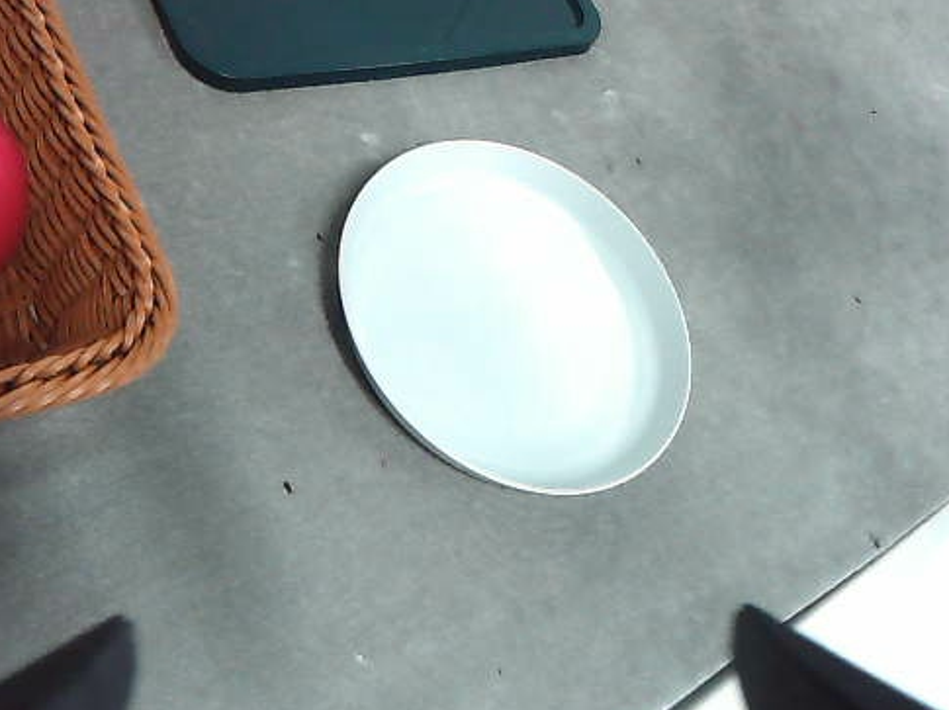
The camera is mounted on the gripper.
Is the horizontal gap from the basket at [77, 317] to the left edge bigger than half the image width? No
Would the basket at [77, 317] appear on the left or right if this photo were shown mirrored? Right
